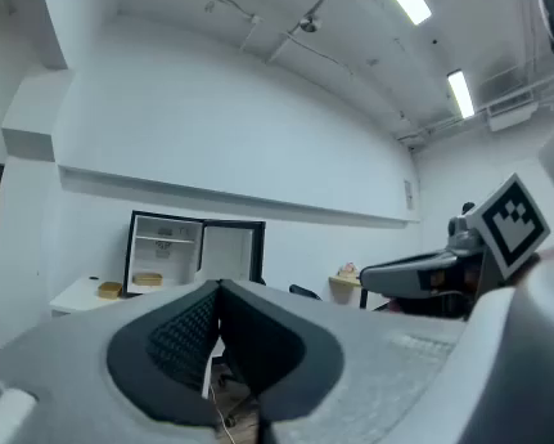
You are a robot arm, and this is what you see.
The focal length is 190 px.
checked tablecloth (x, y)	checked tablecloth not found
camera distance the spot at pixel (189,176) minus the container at (149,277) (metres)	0.27
the spot at pixel (345,113) depth (from camera) (metres)	2.60
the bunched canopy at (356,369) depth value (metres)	can't see any bunched canopy
